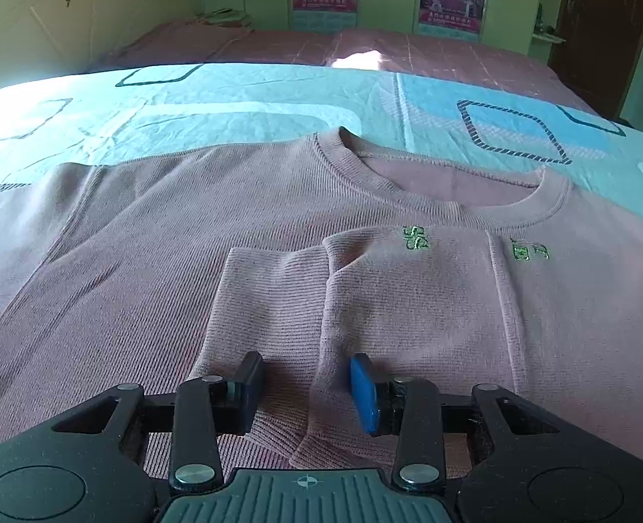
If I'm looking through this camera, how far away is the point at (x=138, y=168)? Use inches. ~10 inches
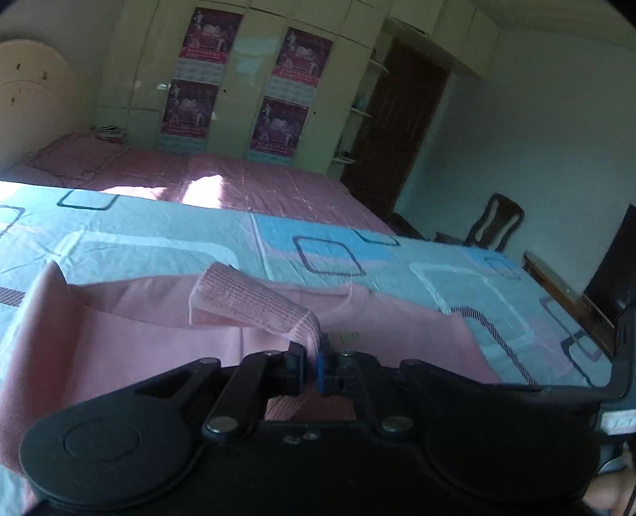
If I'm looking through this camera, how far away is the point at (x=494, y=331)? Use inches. ~17 inches
